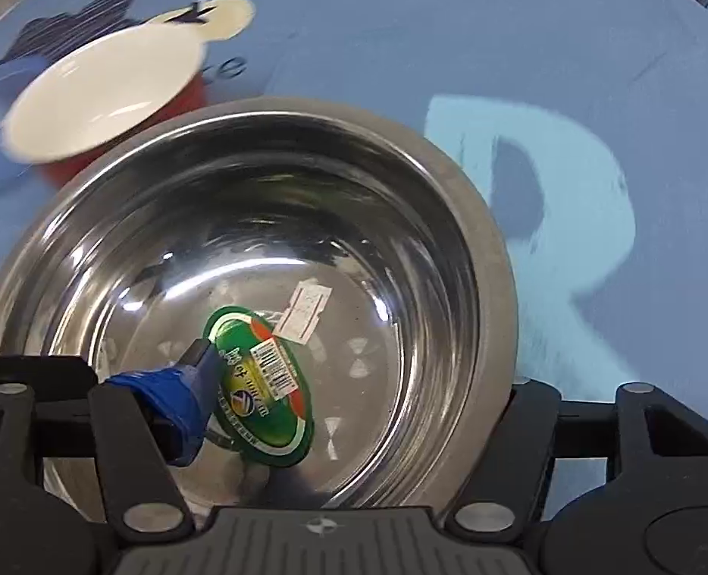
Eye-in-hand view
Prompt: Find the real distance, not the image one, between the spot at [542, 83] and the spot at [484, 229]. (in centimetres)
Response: Estimated: 19.3 cm.

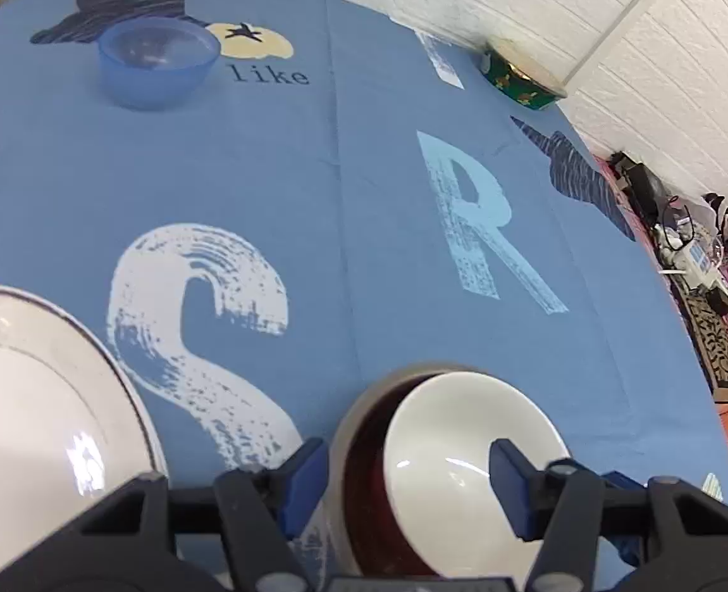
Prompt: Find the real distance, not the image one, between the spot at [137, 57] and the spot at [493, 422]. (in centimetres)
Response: Estimated: 38.7 cm.

